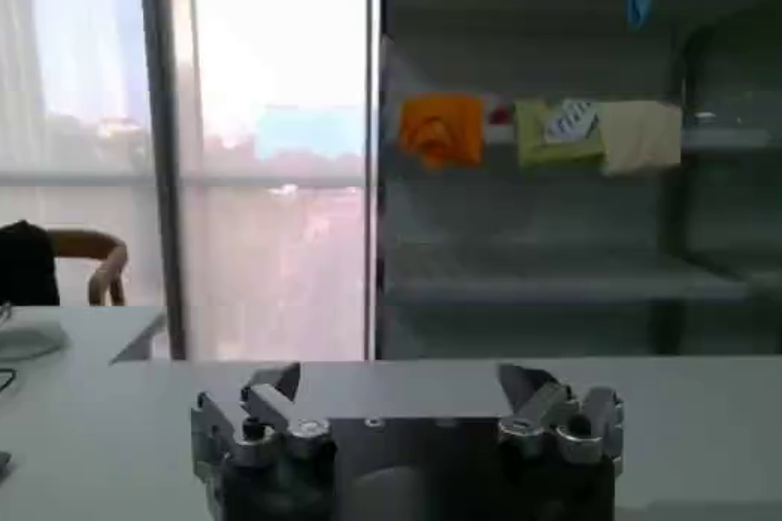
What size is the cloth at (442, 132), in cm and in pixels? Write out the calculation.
True span ≈ 17.9 cm
Edge pixels: (400, 132), (482, 132)
Apparent span = 482 - 400 = 82 px
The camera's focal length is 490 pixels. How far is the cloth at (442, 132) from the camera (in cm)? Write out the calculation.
Distance from the camera = focal length · true span / apparent span = 490 · 17.9 / 82 = 107.0 cm
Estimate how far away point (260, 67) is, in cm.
160.1
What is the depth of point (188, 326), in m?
1.79
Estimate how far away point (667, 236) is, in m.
1.51
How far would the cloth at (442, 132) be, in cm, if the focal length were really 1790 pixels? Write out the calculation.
Distance from the camera = focal length · true span / apparent span = 1790 · 17.9 / 82 = 390.7 cm
